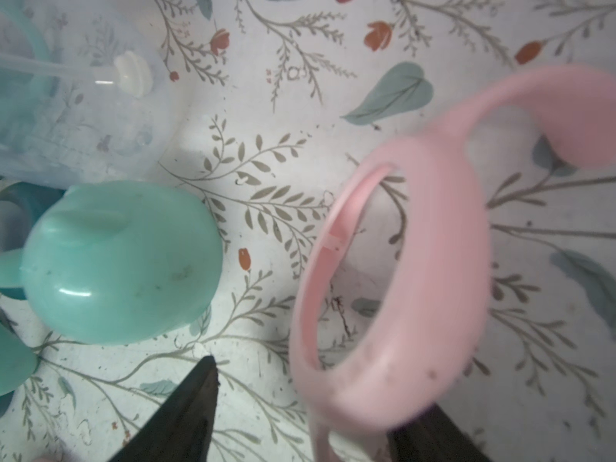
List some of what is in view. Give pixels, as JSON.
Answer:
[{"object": "pink two-handled ring", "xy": [412, 280]}]

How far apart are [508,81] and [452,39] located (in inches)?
1.11

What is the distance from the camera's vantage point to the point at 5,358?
0.452 ft

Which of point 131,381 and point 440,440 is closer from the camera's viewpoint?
point 440,440

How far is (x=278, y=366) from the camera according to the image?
0.113m

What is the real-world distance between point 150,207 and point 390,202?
94 mm

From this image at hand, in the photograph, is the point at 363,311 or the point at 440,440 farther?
the point at 363,311

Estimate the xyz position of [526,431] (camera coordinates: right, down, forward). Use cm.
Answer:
(7.2, 6.1, 8.9)

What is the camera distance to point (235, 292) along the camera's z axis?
12.0 centimetres

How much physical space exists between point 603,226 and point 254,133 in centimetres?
13.0

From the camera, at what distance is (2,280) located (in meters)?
0.085

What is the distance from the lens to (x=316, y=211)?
0.110m

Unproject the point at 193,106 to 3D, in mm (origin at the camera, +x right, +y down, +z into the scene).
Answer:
(-59, -60, 130)

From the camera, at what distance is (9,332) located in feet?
0.466

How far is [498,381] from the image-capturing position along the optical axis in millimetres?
91

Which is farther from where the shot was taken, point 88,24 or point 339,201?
point 88,24

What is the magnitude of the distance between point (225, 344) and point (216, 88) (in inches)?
4.57

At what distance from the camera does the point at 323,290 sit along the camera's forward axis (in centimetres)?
10.6
